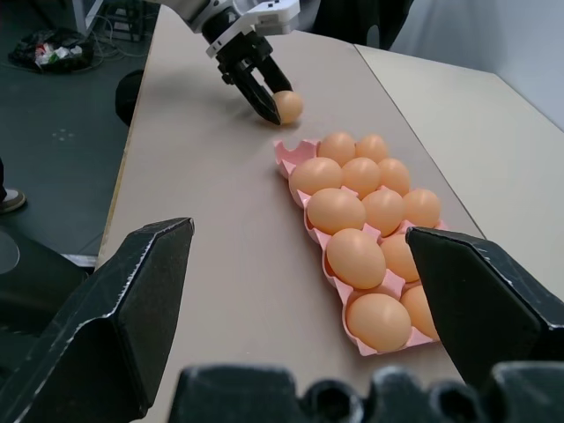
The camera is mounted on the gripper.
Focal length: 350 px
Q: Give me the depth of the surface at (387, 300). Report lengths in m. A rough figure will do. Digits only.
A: 0.24
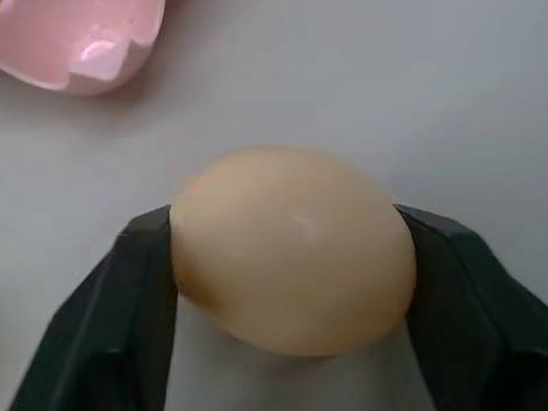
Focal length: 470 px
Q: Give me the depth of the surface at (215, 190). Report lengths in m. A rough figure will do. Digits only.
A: 0.08
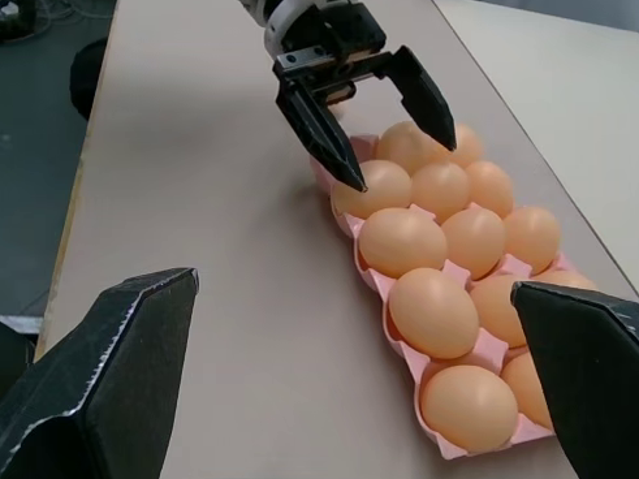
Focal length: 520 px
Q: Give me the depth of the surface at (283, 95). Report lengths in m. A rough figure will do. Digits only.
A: 0.30
